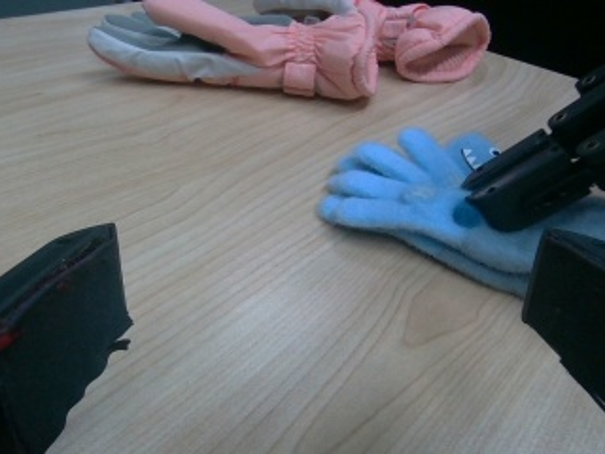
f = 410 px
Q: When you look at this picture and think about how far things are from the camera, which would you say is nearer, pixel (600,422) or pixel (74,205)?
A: pixel (600,422)
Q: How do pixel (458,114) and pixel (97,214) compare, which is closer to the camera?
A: pixel (97,214)
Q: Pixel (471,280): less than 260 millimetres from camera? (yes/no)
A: yes
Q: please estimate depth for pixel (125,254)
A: around 168 millimetres
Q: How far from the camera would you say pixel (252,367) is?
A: around 135 millimetres
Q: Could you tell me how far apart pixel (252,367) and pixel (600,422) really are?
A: around 113 millimetres
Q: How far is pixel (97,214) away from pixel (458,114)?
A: around 253 millimetres
